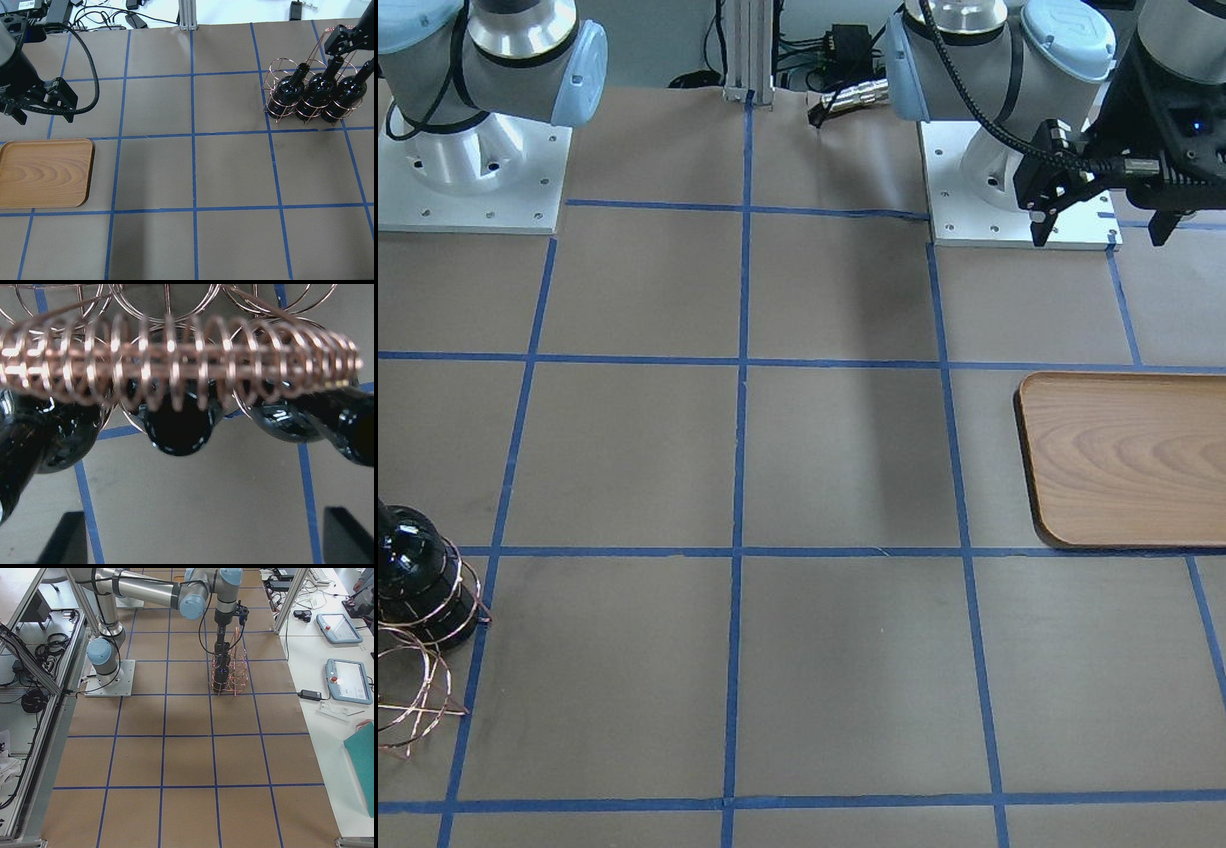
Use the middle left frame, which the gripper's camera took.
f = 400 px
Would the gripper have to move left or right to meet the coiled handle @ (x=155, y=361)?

left

